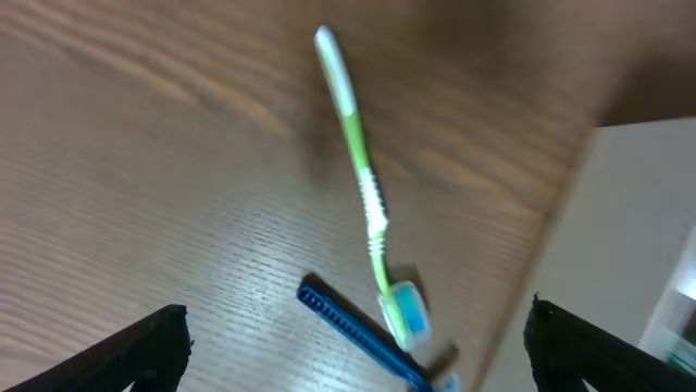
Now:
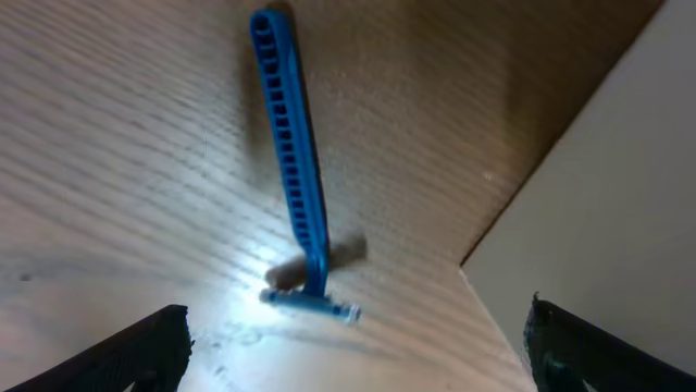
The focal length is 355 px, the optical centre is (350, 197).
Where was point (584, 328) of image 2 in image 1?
on the gripper
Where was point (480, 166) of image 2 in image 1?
[466, 333]
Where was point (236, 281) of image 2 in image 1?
out of view
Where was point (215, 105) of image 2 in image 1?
[304, 322]
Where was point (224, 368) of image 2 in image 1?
out of view
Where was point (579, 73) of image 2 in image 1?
[512, 271]
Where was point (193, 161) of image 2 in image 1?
[292, 355]
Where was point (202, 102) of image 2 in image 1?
[297, 322]
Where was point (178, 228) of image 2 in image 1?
out of view
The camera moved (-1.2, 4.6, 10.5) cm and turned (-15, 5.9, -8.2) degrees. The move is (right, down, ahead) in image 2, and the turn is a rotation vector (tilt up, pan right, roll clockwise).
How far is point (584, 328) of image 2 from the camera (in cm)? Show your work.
In image 1: it moves with the camera, so can't triangulate
Depth by eye ≈ 7.5 cm
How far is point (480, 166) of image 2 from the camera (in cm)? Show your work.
In image 1: (466, 333)
Lens distortion: small
Corrected for the turn = (466, 333) rotated by (15, -5.9, 8.2) degrees = (408, 243)
Disparity in y = 243 − 166 = 77 px
Pixels from centre = 243 − 197 = 46 px
Depth = (focal length × move down − pixels from centre × move ahead) / disparity = (355 × 4.6 − 46 × 10.5) / 77 = (1633 − 483) / 77 = 1150 / 77 = 14.9 cm
